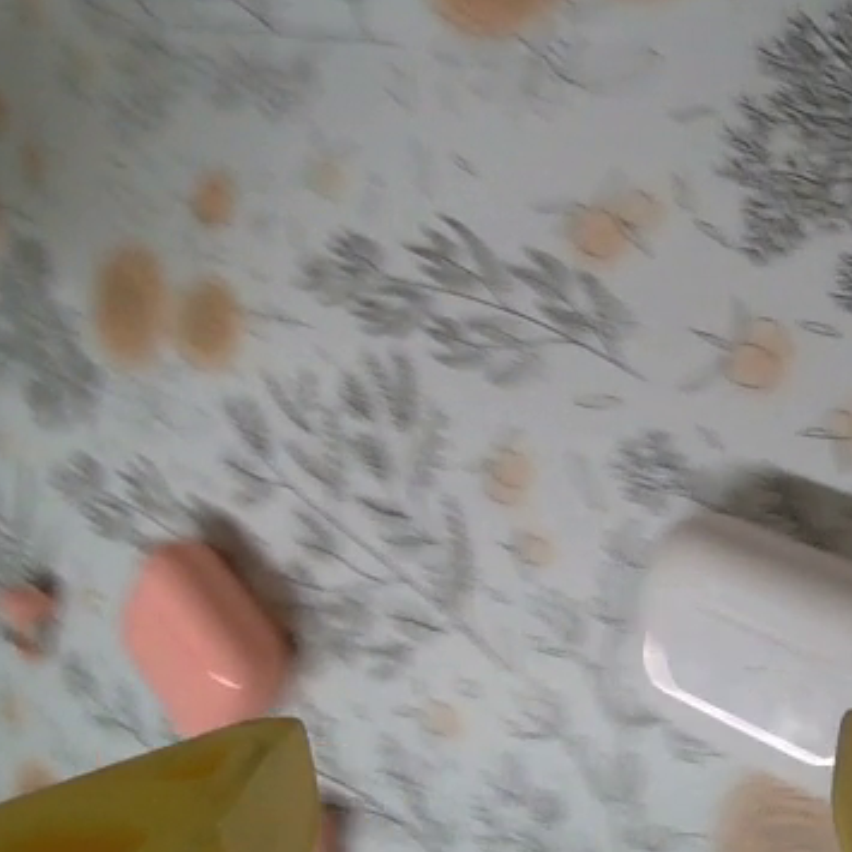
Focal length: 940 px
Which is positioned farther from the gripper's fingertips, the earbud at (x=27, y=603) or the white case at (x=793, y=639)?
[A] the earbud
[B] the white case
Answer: [A] the earbud
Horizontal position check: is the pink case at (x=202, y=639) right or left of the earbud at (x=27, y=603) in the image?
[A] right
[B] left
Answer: [A] right
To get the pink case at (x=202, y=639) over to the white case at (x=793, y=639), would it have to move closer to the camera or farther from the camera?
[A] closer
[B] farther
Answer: [A] closer
